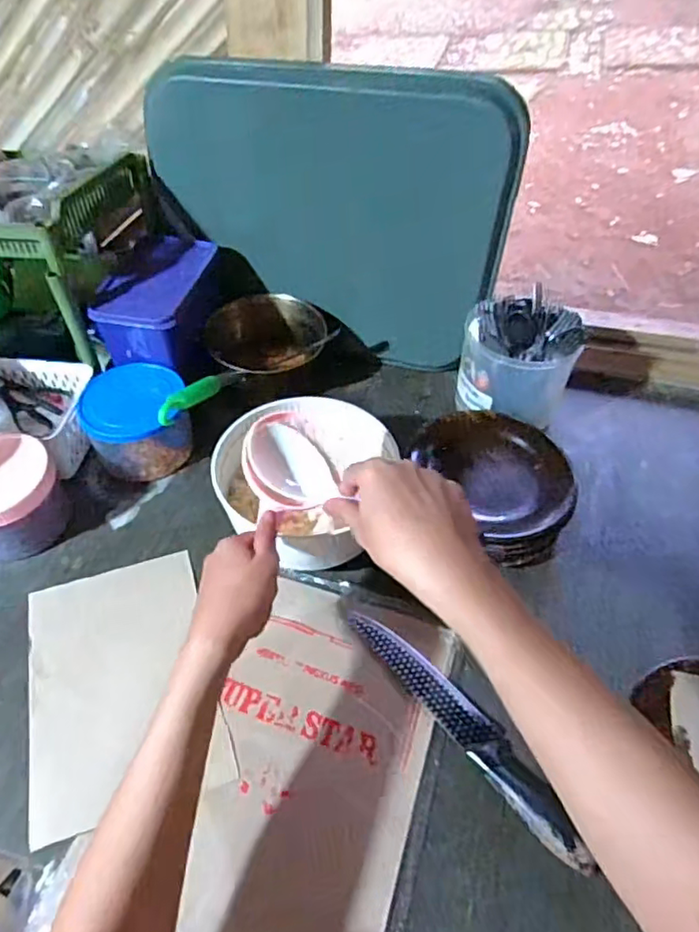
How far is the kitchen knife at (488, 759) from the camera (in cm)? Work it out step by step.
Edge pixels: (358, 612), (591, 875)
Real size across the view ≈ 33.6 cm
Size in pixels = √((591 − 358)² + (875 − 612)²) = 351 px
Focal length ≈ 600 px
Distance from the camera = focal length × real size ÷ size in pixels = 600 × 33.6 ÷ 351 = 57.4 cm
